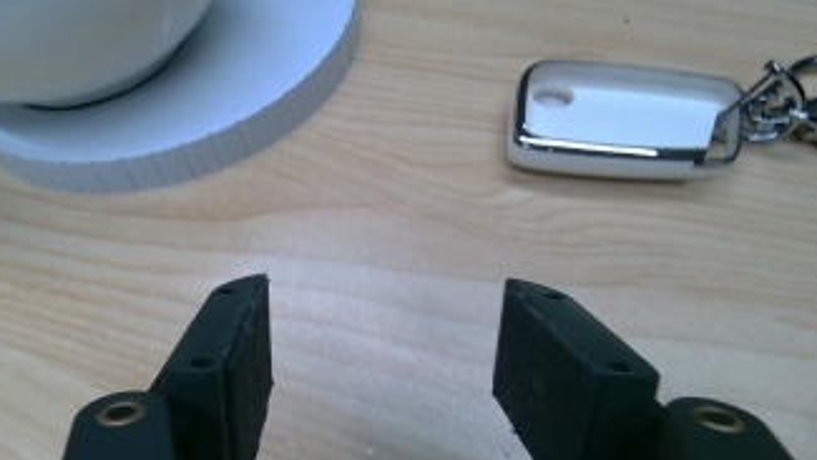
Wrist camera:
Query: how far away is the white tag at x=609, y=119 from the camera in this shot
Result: The depth is 16.7 centimetres.
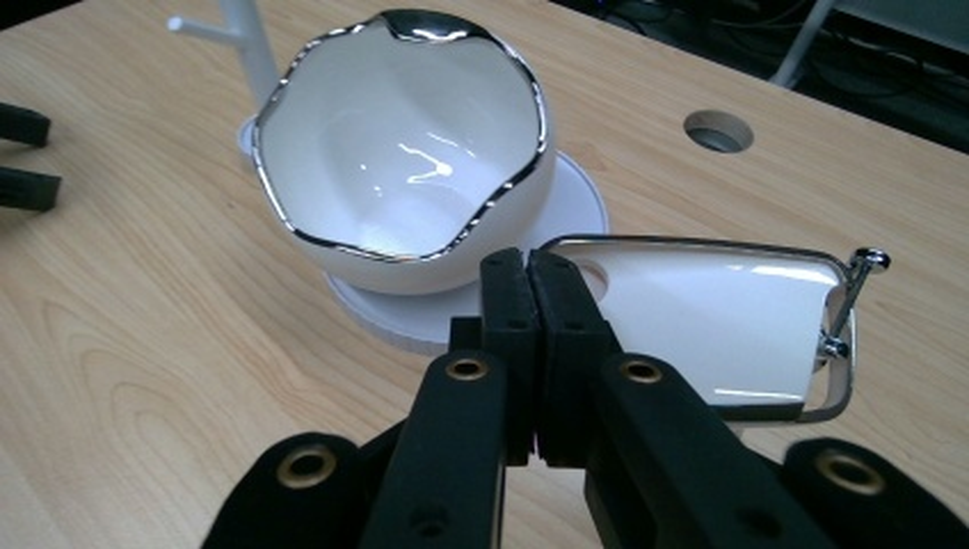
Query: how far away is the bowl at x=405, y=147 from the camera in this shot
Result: The depth is 27.7 centimetres.
